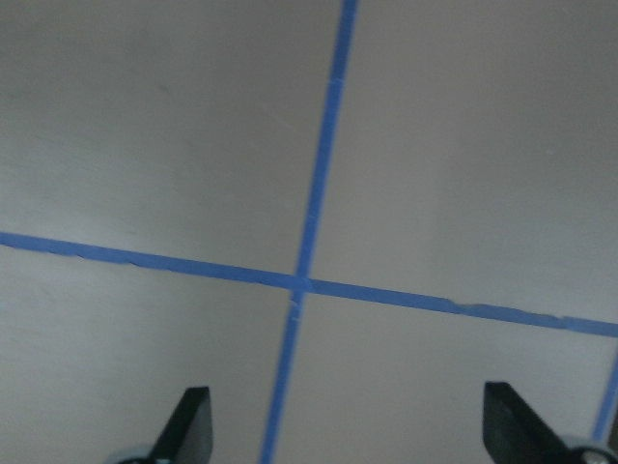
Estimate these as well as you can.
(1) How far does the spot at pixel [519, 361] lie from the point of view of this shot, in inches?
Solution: 12.7
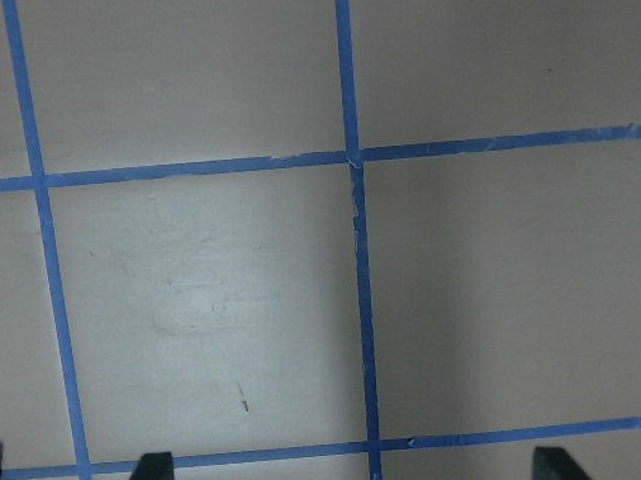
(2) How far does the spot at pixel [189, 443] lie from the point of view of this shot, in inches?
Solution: 18.9
